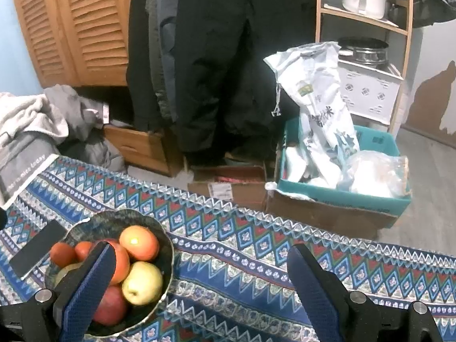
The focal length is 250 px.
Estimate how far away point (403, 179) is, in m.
0.42
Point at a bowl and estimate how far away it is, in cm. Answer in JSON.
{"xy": [106, 224], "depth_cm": 44.4}
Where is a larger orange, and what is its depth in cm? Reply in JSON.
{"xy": [139, 240], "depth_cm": 37.7}
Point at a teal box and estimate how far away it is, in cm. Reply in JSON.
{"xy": [371, 140], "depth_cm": 61.6}
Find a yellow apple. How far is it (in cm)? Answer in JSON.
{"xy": [142, 287], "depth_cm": 31.4}
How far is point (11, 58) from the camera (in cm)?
85.2
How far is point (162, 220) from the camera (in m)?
0.47
